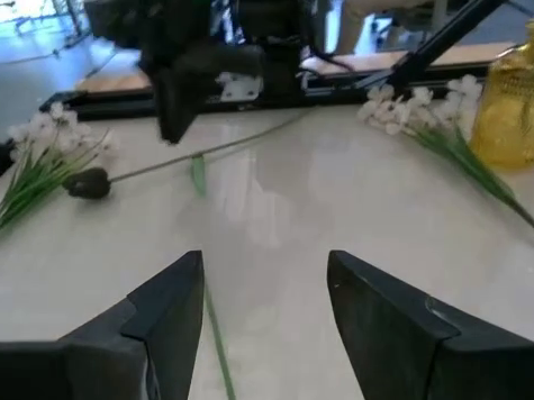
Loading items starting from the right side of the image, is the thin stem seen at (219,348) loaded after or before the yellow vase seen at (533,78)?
after
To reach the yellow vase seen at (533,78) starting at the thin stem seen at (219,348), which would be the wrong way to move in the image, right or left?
left
